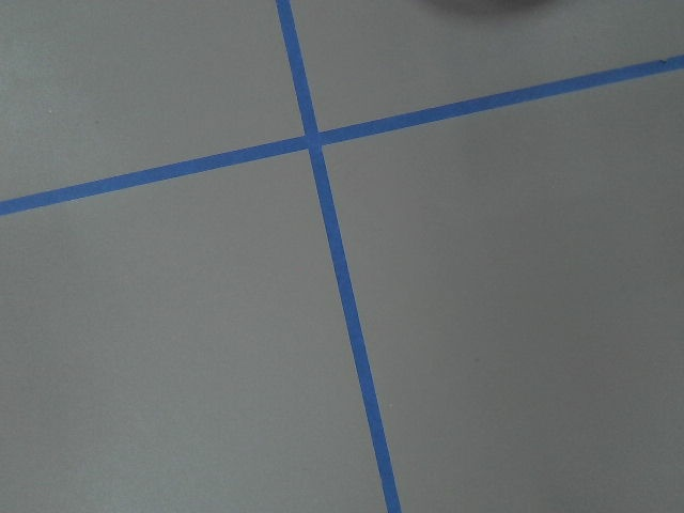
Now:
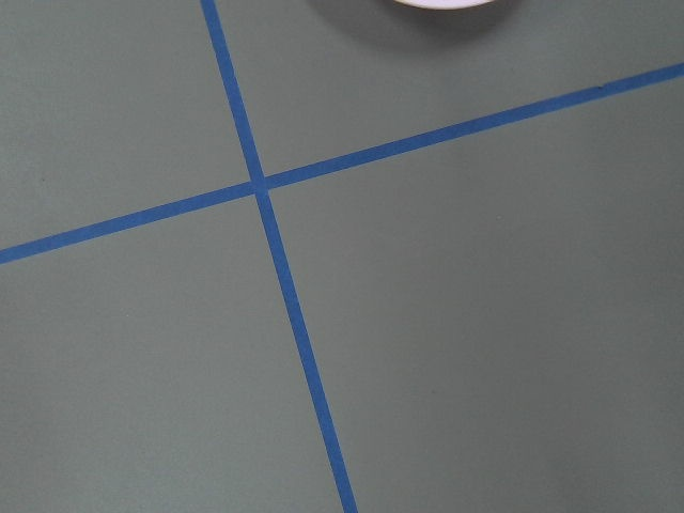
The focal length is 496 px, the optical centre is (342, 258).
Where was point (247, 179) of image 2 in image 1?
[301, 133]
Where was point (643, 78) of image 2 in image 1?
out of view
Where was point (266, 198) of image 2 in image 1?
[319, 154]
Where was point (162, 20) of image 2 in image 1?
out of view
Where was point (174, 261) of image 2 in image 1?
[224, 212]
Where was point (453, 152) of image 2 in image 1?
[511, 118]
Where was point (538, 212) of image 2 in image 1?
[593, 184]
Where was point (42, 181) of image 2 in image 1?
[95, 123]
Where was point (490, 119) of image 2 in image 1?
[550, 86]
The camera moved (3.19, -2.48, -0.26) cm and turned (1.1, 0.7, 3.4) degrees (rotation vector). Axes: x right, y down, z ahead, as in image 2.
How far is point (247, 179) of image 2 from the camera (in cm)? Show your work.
In image 1: (301, 133)
Lens distortion: small
Without the rotation = (301, 133) rotated by (-1.1, -0.7, -3.4) degrees = (288, 146)
Parallax in x = 288 − 247 = 41 px
Pixels from centre = 288 − 342 = -54 px
Depth = (focal length × move right − pixels from centre × move ahead) ÷ parallax = (496 × 3.19 − (-54) × (-0.26)) ÷ 41 = (1582.24 − 14.04) ÷ 41 = 1568.2 ÷ 41 = 38.2 cm
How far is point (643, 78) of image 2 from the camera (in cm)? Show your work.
In image 1: out of view, so can't triangulate
Depth by eye ≈ 38.3 cm
